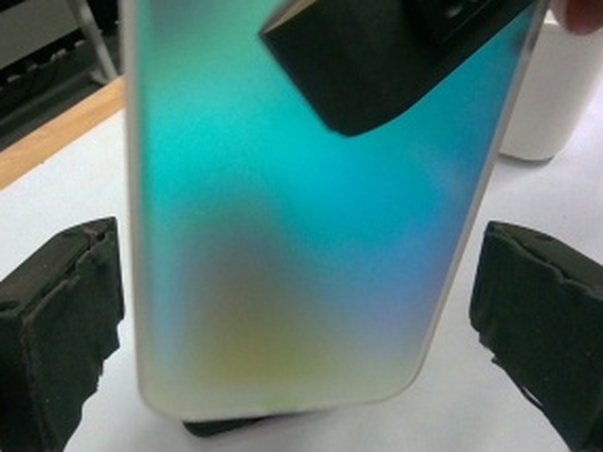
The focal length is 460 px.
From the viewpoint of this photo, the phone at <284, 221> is 89 mm away.
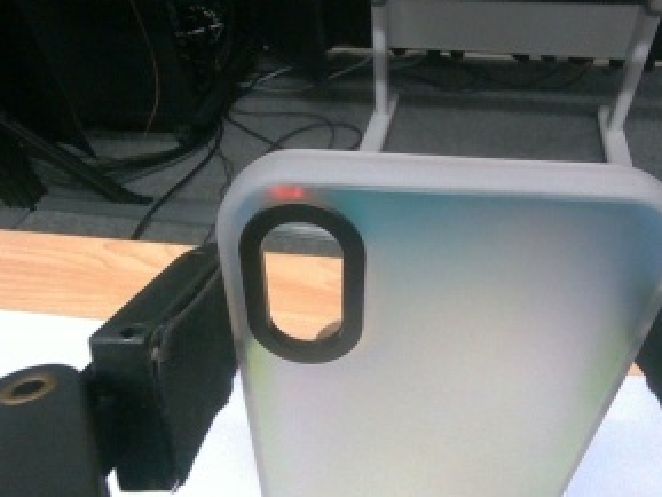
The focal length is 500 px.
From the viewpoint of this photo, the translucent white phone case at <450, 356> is 81 mm away.
